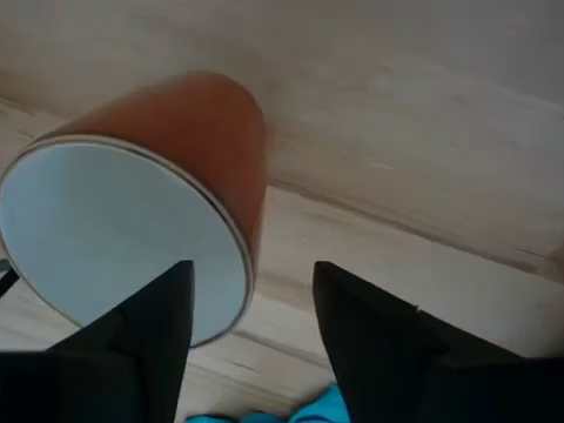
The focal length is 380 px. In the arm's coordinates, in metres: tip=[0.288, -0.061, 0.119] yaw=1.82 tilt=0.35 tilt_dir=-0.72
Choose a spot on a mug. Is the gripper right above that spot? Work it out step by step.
Mug: pixel (126, 195)
Where the gripper would land: (311, 137)
Offset right in the picture ~ -0.044 m
Offset up in the picture ~ 0.017 m (measured parallel to the ground, though from here the point appears below the landing spot)
Picture right, in the arm's axes = (cos(yaw), sin(yaw)) = (cos(1.82), sin(1.82)) = (-0.247, 0.969)
Picture up, in the arm's axes = (-sin(yaw), cos(yaw)) = (-0.969, -0.247)
Move = offset right * picture right + offset up * picture up = -0.044 * (-0.247, 0.969) + 0.017 * (-0.969, -0.247) = (-0.006, -0.047) m
Target = tip + move = (0.288, -0.061) + (-0.006, -0.047) = (0.282, -0.108) m
Distance to move = sqrt((-0.006)**2 + (-0.047)**2) = 0.047 m
Lined up (within 0.02 m)? 0.047 >= 0.02, so no
